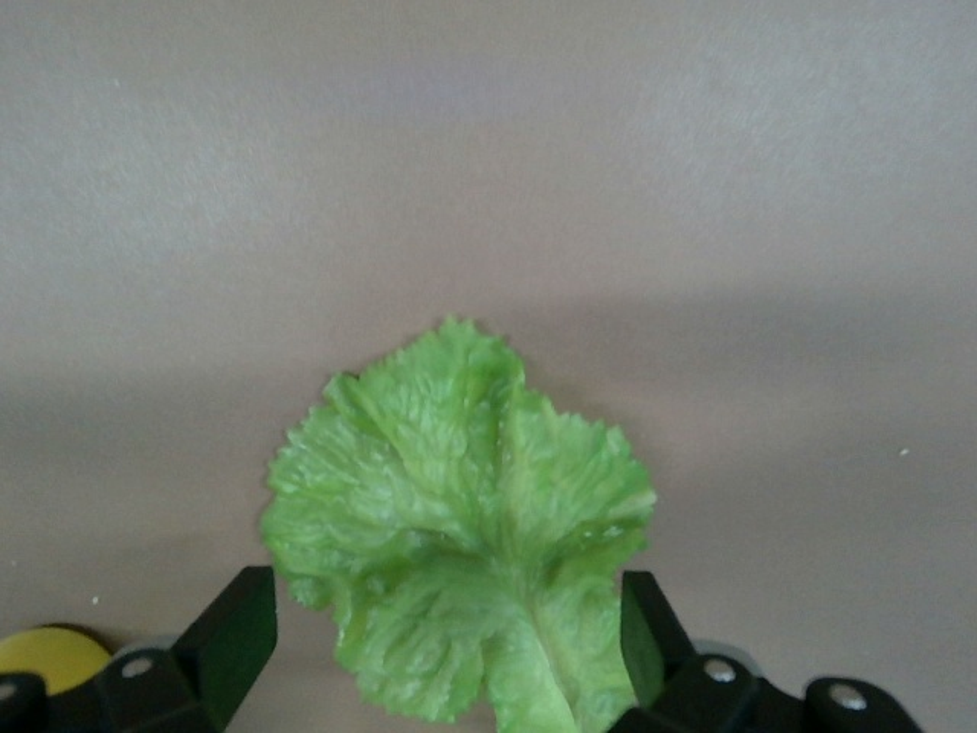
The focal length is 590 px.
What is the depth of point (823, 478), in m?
0.205
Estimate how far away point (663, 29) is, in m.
0.175
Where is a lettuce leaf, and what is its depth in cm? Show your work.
Location: (463, 519)
Endpoints: (271, 504), (644, 543)
Apparent span = √((644 - 271)² + (543 - 504)²) = 375 px
True span ≈ 12.4 cm
Depth = focal length × true span / apparent span = 590 × 12.4 / 375 = 19.5 cm
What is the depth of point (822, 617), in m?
0.215
